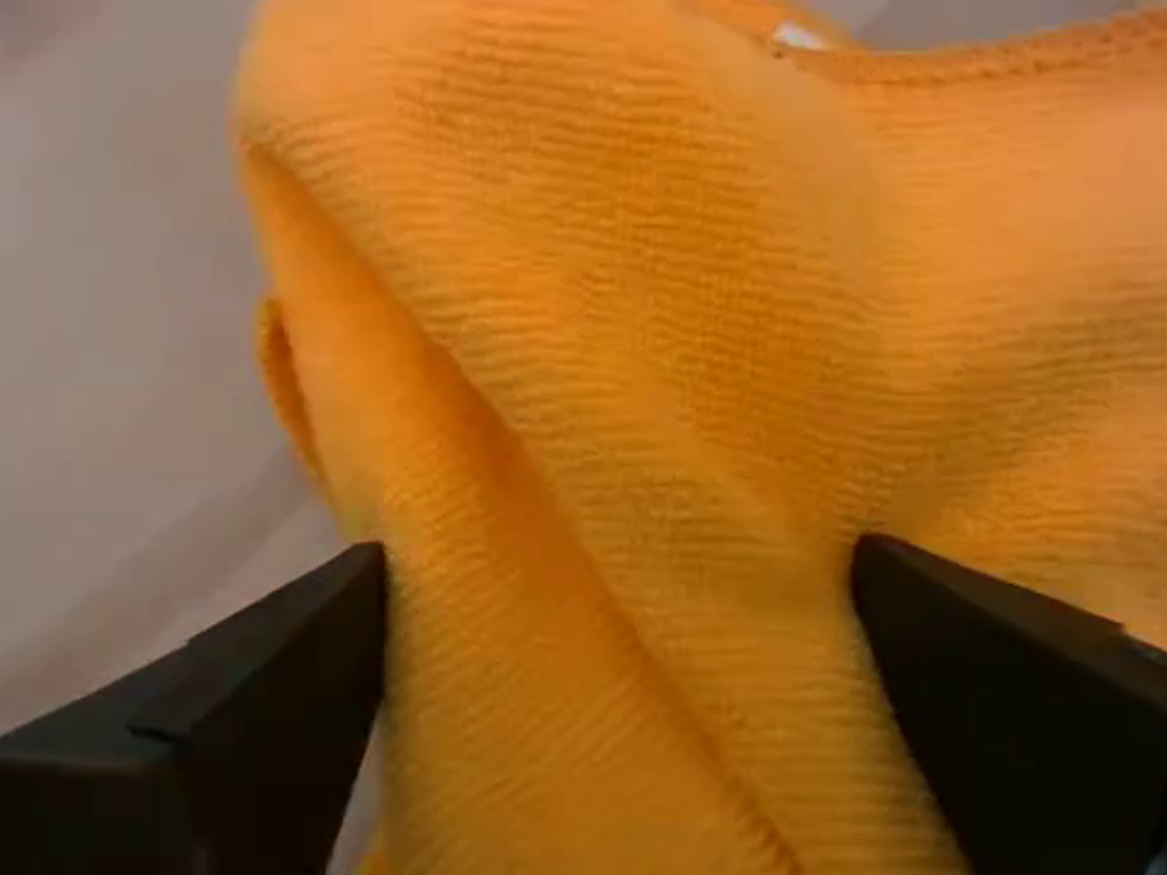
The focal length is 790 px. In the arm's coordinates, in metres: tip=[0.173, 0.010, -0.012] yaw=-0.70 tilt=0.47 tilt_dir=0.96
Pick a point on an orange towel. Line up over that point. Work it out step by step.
Orange towel: at (565, 681)
Where the gripper would land: (617, 582)
Error right in the picture ≈ -0.007 m
Error up in the picture ≈ -0.014 m
Picture right, in the arm's axes = (cos(yaw), sin(yaw)) = (cos(-0.70), sin(-0.70)) = (0.765, -0.644)
Picture up, in the arm's axes = (-sin(yaw), cos(yaw)) = (0.644, 0.765)
Move = error right × picture right + error up × picture up = -0.007 × (0.765, -0.644) + (-0.014) × (0.644, 0.765) = (-0.014, -0.006) m
New position = tip + move = (0.173, 0.010) + (-0.014, -0.006) = (0.159, 0.004) m
Distance to move = √((-0.014)² + (-0.006)²) = 0.015 m
Lined up before the move (within 0.02 m)? 0.015 < 0.02, so yes
